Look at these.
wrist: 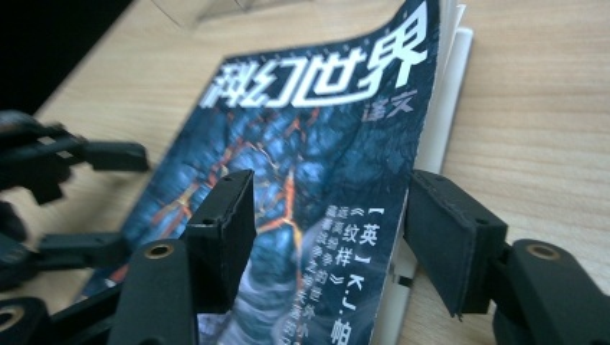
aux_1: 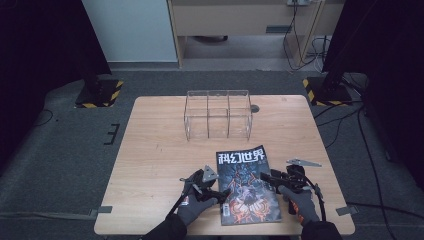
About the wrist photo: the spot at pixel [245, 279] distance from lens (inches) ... 5.3
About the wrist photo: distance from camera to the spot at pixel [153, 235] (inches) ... 7.1
